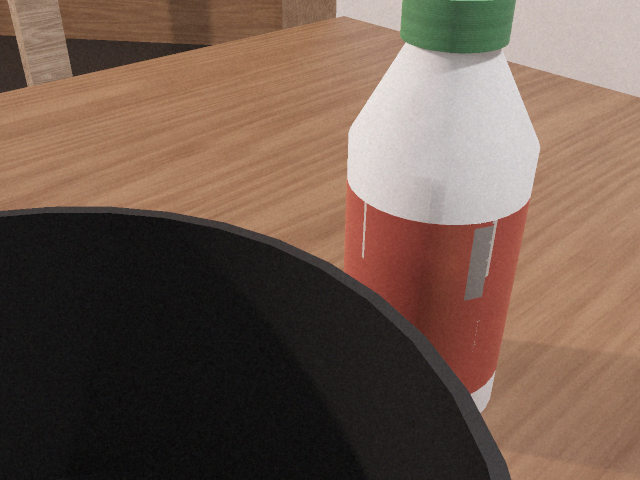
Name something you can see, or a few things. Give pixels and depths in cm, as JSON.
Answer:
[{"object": "bottle", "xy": [444, 182], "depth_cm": 17.8}]

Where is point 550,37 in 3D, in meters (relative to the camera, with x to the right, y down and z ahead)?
(0.189, -0.166, 0.547)

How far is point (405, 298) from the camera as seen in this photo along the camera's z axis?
0.20m

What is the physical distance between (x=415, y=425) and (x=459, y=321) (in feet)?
0.27

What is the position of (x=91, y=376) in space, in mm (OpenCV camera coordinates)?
(-64, 38, 186)

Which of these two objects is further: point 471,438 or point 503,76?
point 503,76

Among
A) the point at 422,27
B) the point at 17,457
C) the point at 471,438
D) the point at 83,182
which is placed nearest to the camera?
the point at 471,438

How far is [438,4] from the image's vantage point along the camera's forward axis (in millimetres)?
168

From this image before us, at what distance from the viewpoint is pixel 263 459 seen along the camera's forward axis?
0.613ft

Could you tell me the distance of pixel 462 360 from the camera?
8.39 inches

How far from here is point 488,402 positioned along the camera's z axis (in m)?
0.24

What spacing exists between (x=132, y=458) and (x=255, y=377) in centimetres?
6.0

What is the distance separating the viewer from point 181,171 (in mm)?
397

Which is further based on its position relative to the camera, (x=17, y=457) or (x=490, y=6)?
(x=17, y=457)

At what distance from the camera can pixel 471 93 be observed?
0.18 m

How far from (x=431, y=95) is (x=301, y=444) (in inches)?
3.85

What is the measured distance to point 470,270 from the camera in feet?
0.64

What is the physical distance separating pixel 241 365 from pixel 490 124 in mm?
91
